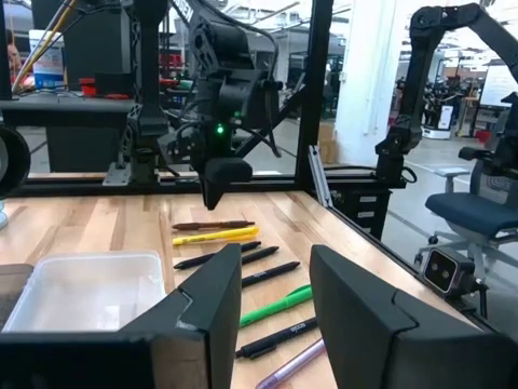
> If you spun the picture half a turn, which of the purple pen at 290,367 or the green pen at 300,295 would sit lower in the frame?
The green pen.
> If the gripper moved right, as seen from its wrist camera, would that carry it toward the green pen at 300,295?
Yes.
